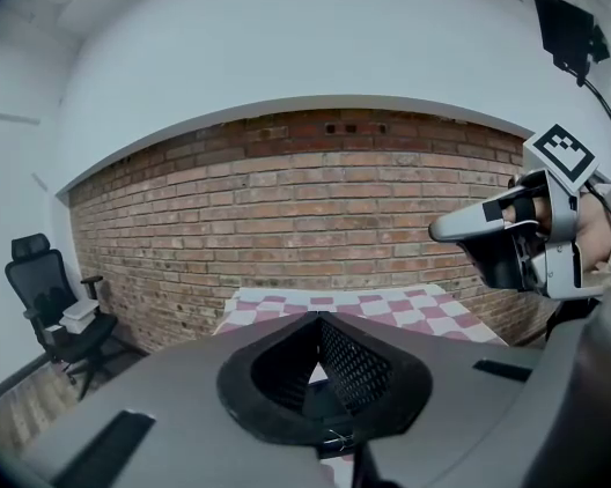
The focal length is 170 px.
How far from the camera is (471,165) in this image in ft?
1.657

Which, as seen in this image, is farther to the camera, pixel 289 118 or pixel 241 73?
pixel 289 118

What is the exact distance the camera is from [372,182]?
1.899 feet

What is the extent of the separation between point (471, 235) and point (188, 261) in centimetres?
94.2

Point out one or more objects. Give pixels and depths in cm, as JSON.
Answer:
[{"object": "table", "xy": [407, 310], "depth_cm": 50.4}]

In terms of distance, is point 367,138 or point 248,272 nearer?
point 367,138

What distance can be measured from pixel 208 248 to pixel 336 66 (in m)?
0.824

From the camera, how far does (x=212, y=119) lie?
1.610 feet

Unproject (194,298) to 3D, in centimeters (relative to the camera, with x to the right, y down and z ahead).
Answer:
(-55.1, 28.2, 79.4)

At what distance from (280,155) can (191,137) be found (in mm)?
418

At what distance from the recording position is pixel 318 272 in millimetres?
686

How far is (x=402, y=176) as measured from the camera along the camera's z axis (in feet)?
1.835

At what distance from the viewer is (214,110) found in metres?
0.439

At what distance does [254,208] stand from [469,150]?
0.924 meters

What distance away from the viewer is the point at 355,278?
2.219ft

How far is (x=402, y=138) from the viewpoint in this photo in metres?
0.522

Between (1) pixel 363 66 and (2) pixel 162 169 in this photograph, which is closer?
(1) pixel 363 66

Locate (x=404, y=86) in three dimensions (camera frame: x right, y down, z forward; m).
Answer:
(0.299, -0.480, 0.361)
